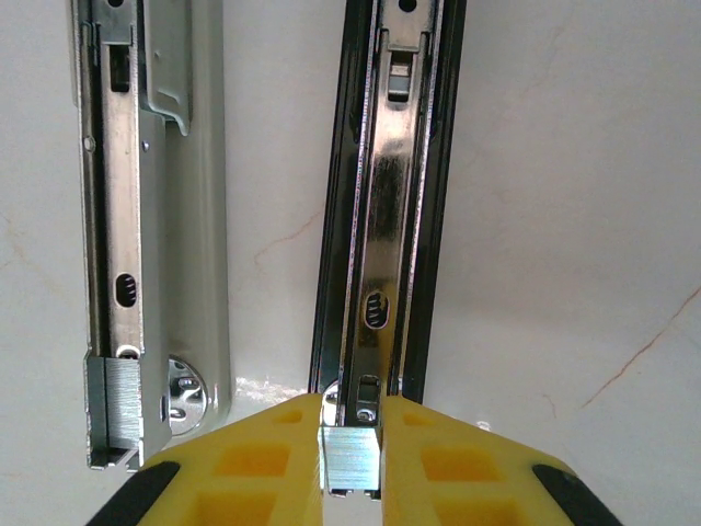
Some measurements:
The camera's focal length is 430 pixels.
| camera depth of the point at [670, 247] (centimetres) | 12 |
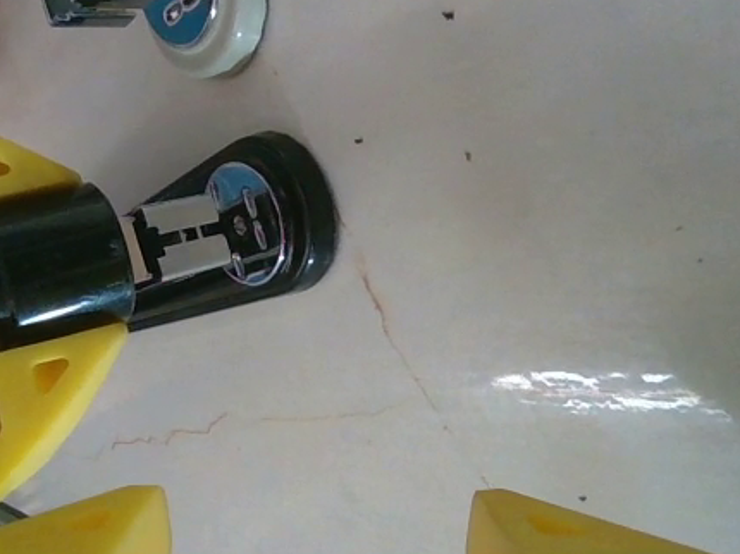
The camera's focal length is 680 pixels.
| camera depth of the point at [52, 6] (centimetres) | 12 |
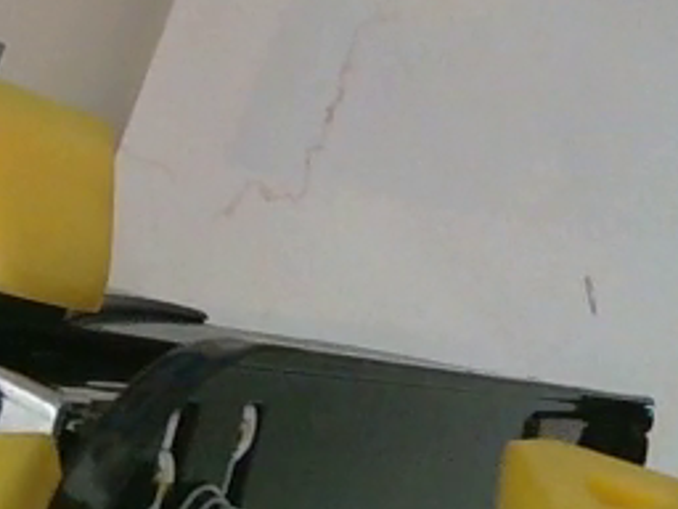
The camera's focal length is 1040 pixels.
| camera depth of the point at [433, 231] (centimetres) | 40 |
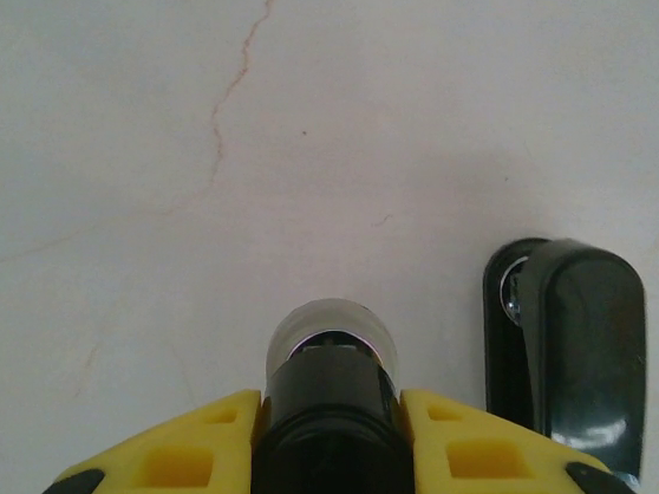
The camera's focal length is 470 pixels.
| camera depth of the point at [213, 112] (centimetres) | 21 |
